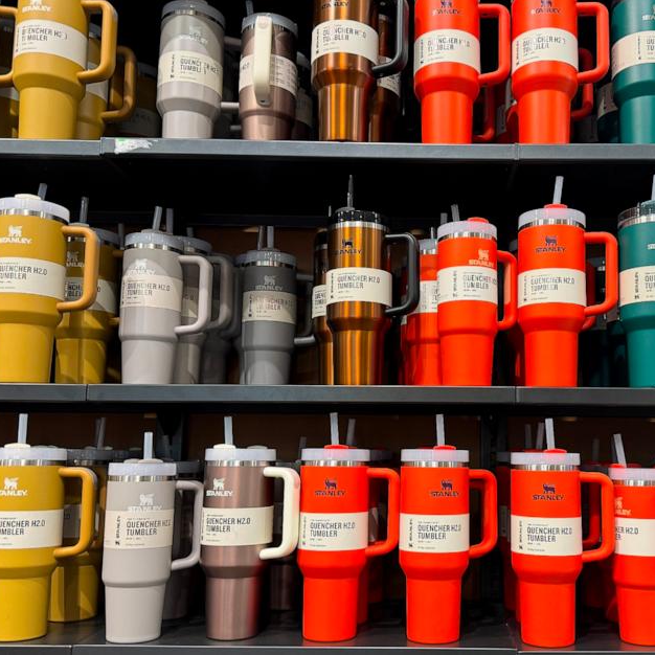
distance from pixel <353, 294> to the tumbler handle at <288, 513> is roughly 1 foot
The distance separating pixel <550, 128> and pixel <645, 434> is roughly 2 feet.
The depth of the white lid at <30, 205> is 5 feet.
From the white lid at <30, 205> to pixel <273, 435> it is 2 feet.
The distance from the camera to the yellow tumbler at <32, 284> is 5 feet.
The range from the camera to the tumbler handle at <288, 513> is 5 feet.
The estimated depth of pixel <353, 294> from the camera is 5 feet.
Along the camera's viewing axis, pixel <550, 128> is 5 feet out.
